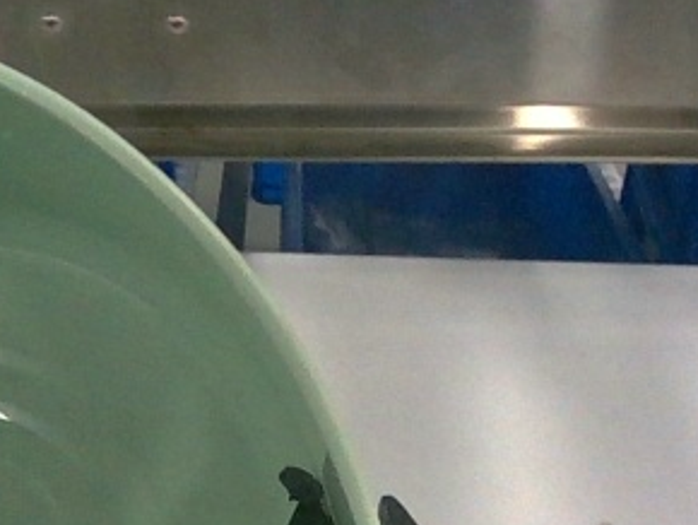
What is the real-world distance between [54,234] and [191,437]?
0.091 feet

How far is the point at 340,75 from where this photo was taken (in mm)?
458

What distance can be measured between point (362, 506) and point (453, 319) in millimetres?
452

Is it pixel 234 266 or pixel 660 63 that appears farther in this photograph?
pixel 660 63

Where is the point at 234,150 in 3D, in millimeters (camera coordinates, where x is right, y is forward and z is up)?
(-56, 471, 55)

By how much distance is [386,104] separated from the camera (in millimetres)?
471

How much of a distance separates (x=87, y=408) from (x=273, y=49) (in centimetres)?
35.3

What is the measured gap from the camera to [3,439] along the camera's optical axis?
0.382 ft

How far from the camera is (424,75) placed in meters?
0.462

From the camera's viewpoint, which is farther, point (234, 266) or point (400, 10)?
point (400, 10)

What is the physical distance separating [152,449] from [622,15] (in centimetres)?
39.3

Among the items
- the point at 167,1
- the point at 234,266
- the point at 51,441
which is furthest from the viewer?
the point at 167,1

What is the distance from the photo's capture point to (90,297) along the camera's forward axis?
10.9 centimetres

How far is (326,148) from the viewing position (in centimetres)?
48.3

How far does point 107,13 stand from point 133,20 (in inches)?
0.48

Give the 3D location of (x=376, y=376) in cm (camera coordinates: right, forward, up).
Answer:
(1.4, 49.7, -5.9)

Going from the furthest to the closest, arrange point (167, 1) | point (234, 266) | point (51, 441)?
point (167, 1), point (51, 441), point (234, 266)

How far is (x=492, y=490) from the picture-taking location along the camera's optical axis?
449 mm

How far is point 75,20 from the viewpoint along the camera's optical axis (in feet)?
1.410

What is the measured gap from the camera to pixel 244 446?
0.101 m

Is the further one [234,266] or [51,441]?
[51,441]

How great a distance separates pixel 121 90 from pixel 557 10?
203mm

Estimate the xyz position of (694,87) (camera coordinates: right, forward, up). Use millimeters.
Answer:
(164, 478, 83)
